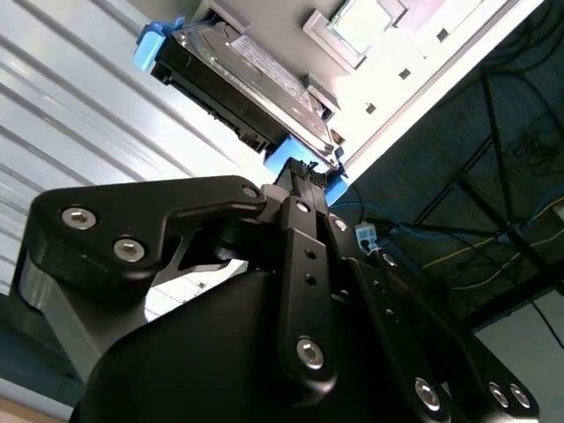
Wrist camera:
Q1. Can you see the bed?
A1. No.

Q2. I need to know if the disk at pixel (x=248, y=74) is closer than 9 cm to the camera.
A2. No.

